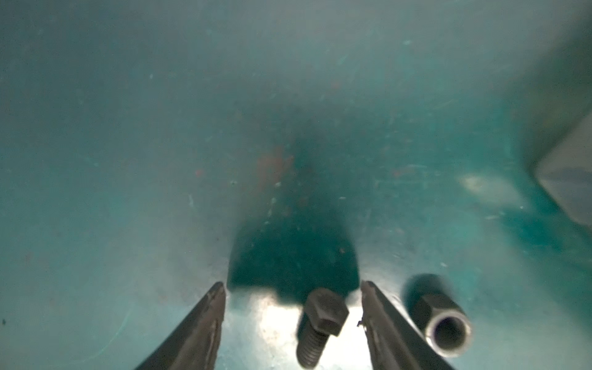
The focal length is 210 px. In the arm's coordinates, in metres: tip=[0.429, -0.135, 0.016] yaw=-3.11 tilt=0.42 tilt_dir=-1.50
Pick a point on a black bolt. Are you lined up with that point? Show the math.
Black bolt: pixel (320, 323)
Going straight down, the gripper lands at: (292, 288)
Gap right in the picture ≈ 0.013 m
Gap up in the picture ≈ -0.005 m
Picture right, in the arm's axes = (cos(yaw), sin(yaw)) = (cos(-3.11), sin(-3.11)) = (-1.000, -0.032)
Picture up, in the arm's axes = (-sin(yaw), cos(yaw)) = (0.032, -1.000)
Move = gap right * picture right + gap up * picture up = 0.013 * (-1.000, -0.032) + (-0.005) * (0.032, -1.000) = (-0.013, 0.005) m
Target = tip + move = (0.429, -0.135) + (-0.013, 0.005) = (0.416, -0.130) m
Length of the move = sqrt((-0.013)^2 + 0.005^2) = 0.014 m
Lined up (within 0.02 m)? 0.014 < 0.02, so yes
